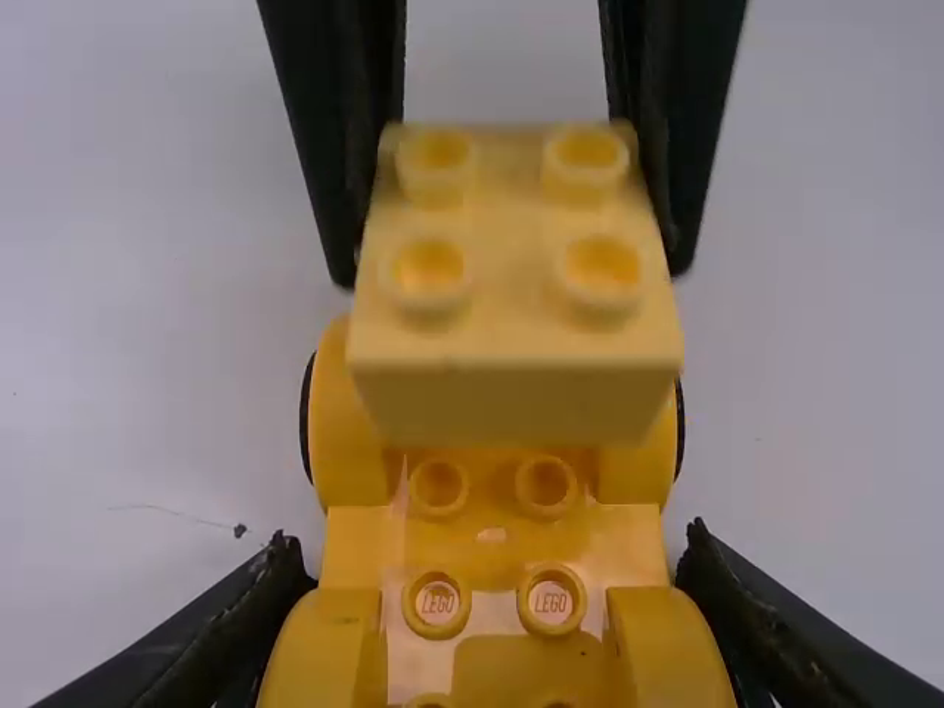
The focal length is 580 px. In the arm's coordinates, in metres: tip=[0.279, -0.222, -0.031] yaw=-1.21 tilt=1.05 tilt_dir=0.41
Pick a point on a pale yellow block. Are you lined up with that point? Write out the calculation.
Pale yellow block: pixel (516, 320)
Spot straight below the gripper: (487, 568)
Error right in the image ≈ 0.006 m
Error up in the image ≈ 0.011 m
Image right, in the arm's axes = (cos(yaw), sin(yaw)) = (cos(-1.21), sin(-1.21)) = (0.353, -0.936)
Image up, in the arm's axes = (-sin(yaw), cos(yaw)) = (0.936, 0.353)
Move = error right × image right + error up × image up = 0.006 × (0.353, -0.936) + 0.011 × (0.936, 0.353) = (0.012, -0.002) m
New position = tip + move = (0.279, -0.222) + (0.012, -0.002) = (0.291, -0.224) m
Distance to move = √(0.012² + (-0.002)²) = 0.012 m
Lined up (within 0.02 m)? 0.012 < 0.02, so yes
